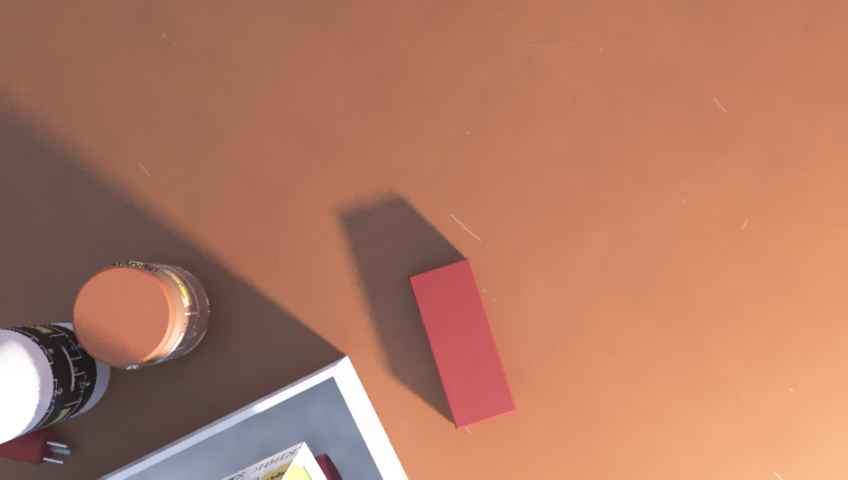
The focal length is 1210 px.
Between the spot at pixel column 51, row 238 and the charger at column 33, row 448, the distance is 16.8 cm.
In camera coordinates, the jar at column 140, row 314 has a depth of 83.8 cm.
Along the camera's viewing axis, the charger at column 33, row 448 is 93.2 cm out.
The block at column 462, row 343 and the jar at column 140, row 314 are 25.2 cm apart.
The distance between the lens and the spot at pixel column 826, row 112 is 98.1 cm.
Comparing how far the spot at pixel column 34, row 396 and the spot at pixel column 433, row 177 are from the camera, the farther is the spot at pixel column 433, row 177.
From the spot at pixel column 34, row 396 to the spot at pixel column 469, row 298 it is 33.5 cm.
